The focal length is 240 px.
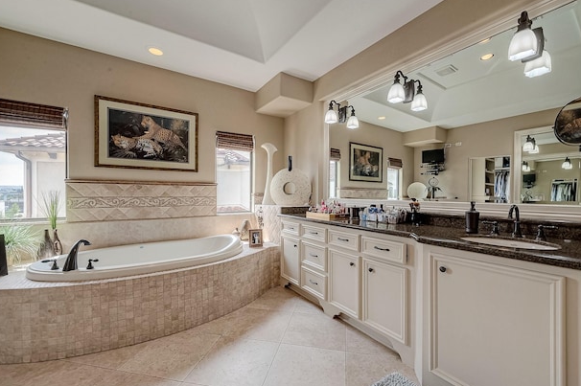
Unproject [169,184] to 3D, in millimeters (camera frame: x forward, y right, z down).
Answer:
(3019, -1521, -103)

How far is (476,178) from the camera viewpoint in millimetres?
1812

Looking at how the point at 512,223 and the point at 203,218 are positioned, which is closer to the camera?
the point at 512,223

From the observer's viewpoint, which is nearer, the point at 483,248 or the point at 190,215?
the point at 483,248

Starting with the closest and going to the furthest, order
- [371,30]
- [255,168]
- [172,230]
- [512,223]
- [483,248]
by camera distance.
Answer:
[483,248]
[512,223]
[371,30]
[172,230]
[255,168]

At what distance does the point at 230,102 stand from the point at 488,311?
139 inches

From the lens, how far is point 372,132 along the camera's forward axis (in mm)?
2611

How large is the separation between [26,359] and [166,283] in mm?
934

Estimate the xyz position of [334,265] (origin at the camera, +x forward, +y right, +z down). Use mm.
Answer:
(2147, 394, 663)

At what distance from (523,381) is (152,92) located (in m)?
3.92

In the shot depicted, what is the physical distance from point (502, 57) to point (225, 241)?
310 cm

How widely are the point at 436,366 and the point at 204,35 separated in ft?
10.8

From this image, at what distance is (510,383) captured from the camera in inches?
42.3

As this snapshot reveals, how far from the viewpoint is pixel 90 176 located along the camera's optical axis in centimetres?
263

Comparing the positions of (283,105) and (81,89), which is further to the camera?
(283,105)

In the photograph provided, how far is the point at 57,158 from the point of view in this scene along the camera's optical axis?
255 centimetres

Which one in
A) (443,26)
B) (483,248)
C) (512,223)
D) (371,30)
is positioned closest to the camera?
(483,248)

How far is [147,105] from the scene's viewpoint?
2909 mm

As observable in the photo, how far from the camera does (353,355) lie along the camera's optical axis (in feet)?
5.56

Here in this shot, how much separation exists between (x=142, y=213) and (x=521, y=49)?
3.62 metres

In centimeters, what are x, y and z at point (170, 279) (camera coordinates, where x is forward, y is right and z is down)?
(196, -99, 71)

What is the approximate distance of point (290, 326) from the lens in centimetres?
207

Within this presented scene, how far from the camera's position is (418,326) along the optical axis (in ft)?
4.72
